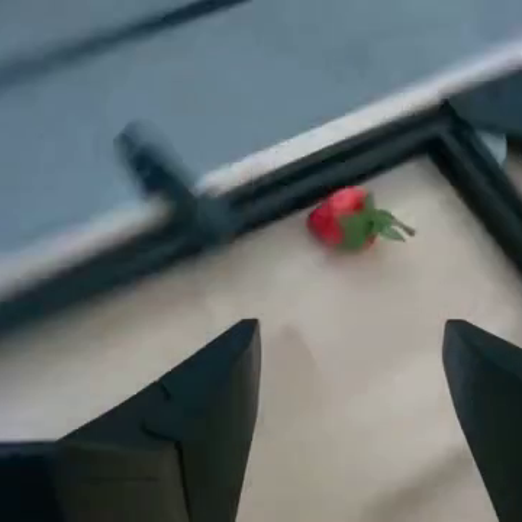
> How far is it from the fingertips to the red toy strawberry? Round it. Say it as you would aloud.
Twelve centimetres
